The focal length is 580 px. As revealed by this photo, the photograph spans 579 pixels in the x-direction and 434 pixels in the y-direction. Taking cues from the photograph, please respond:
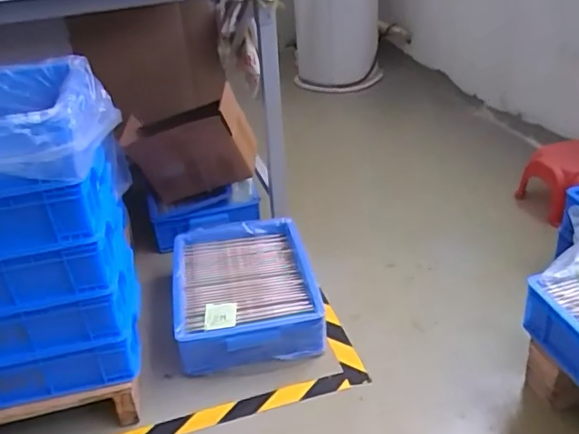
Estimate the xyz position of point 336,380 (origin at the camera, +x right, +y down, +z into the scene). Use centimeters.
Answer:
(9.8, 33.8, 120.2)

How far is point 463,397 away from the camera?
113.1 centimetres

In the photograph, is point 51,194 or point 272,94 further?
point 272,94

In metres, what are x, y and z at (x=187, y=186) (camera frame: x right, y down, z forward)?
(-0.299, -0.088, 1.708)

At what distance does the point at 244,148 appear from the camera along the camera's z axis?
1757 mm

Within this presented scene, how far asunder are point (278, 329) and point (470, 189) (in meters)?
1.128

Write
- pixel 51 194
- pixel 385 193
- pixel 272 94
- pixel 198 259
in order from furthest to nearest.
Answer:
1. pixel 385 193
2. pixel 272 94
3. pixel 198 259
4. pixel 51 194

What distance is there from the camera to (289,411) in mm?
1149

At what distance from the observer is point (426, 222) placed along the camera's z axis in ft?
6.604

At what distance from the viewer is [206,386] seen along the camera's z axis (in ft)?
4.043

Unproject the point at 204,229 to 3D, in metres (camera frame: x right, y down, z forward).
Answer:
(-0.234, 0.033, 1.605)

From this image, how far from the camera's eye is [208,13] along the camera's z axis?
1.786m

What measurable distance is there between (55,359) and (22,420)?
13.9cm

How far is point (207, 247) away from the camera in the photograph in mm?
1554

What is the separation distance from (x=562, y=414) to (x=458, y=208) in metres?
0.988

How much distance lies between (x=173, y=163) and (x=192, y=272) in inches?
14.19

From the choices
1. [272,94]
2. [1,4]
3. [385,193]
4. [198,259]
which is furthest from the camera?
[385,193]

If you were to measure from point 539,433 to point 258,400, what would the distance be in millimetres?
532

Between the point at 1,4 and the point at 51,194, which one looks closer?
the point at 51,194

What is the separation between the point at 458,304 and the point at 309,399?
1.494 ft

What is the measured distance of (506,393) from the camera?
1.128 metres

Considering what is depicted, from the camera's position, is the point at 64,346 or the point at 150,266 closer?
the point at 64,346

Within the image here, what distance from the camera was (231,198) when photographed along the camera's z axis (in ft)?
5.542
